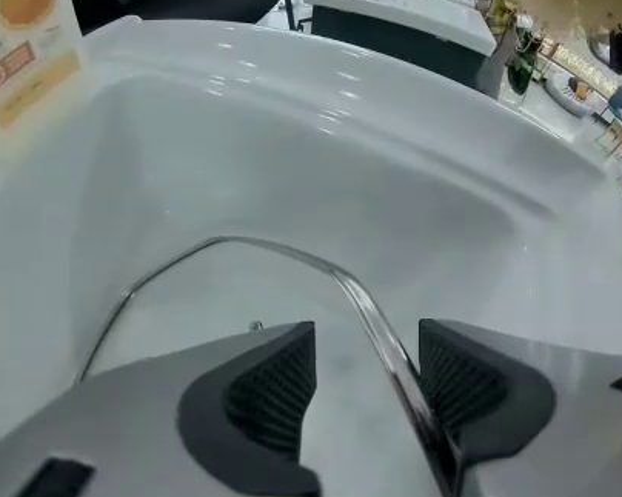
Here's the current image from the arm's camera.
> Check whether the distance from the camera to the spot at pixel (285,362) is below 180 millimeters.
Yes
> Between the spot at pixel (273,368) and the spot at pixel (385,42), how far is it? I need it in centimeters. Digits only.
52
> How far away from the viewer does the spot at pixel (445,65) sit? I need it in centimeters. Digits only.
31
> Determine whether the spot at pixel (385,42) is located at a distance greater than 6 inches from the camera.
Yes
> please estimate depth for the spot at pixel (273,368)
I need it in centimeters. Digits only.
9
